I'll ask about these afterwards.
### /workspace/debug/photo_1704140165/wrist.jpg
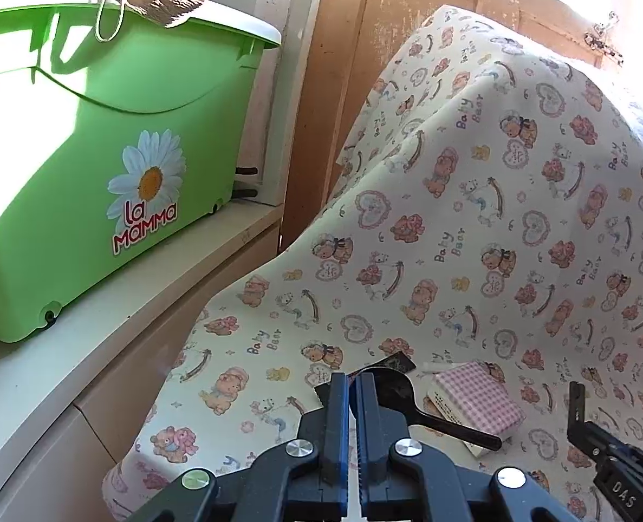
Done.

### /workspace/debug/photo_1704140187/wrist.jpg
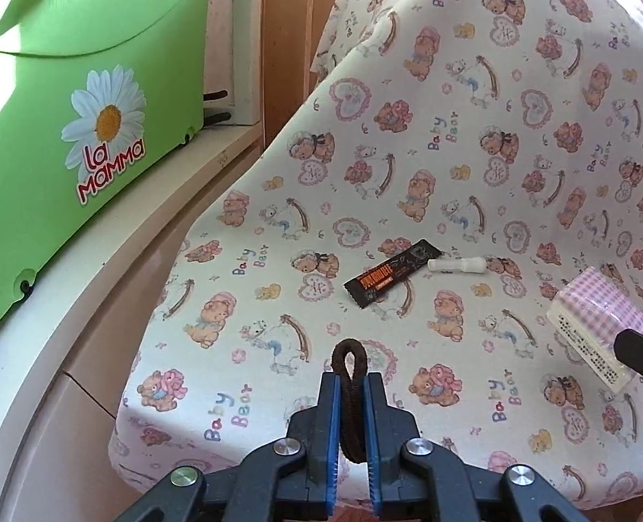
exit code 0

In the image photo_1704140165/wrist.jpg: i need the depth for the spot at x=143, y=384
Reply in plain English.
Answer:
The depth is 11.2 inches.
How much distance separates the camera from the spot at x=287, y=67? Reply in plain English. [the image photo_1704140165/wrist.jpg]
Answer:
Close to 16.6 inches.
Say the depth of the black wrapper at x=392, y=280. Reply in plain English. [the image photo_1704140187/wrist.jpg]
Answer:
I'd estimate 9.6 inches.
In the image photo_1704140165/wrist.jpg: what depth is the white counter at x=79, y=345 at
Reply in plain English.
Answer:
Roughly 8.4 inches.
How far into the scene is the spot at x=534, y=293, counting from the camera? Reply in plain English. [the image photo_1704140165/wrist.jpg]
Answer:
11.6 inches or so.
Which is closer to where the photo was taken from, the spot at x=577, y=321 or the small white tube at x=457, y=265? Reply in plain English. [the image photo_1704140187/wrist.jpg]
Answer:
The spot at x=577, y=321, by the look of it.
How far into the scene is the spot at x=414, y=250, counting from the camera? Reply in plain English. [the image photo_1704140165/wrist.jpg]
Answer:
I'd estimate 12.4 inches.
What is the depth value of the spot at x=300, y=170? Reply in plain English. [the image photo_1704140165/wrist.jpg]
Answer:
Somewhere near 26.4 inches.
